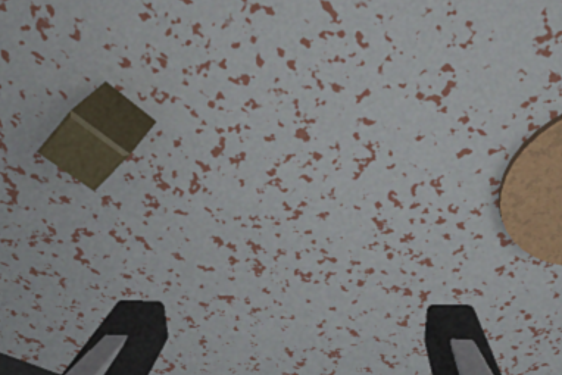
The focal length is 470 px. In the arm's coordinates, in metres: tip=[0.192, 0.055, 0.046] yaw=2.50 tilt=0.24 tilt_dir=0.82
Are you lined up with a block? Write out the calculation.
Block: pixel (97, 135)
Going straight down, the gripper lands at: (329, 101)
Error right in the picture: about -0.084 m
Error up in the picture: about -0.003 m
Picture right, in the arm's axes = (cos(yaw), sin(yaw)) = (cos(2.50), sin(2.50)) = (-0.801, 0.598)
Picture up, in the arm's axes = (-sin(yaw), cos(yaw)) = (-0.598, -0.801)
Move = error right * picture right + error up * picture up = -0.084 * (-0.801, 0.598) + (-0.003) * (-0.598, -0.801) = (0.069, -0.048) m
Target = tip + move = (0.192, 0.055) + (0.069, -0.048) = (0.261, 0.007) m
Distance to move = sqrt(0.069^2 + (-0.048)^2) = 0.084 m
Lined up (within 0.02 m)? 0.084 >= 0.02, so no
